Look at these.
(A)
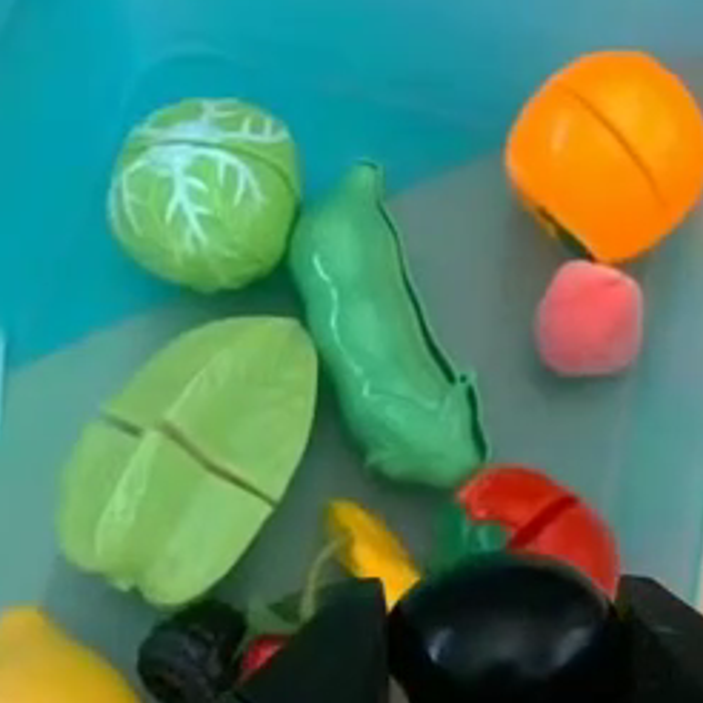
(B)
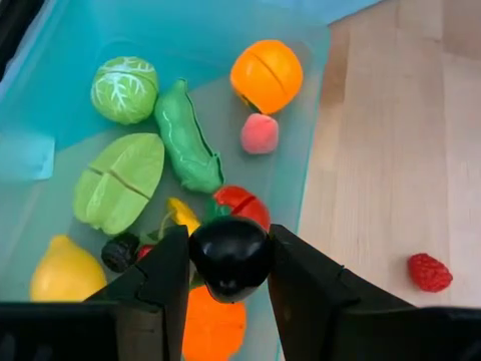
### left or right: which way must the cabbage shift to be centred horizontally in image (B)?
Right.

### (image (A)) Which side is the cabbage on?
Left.

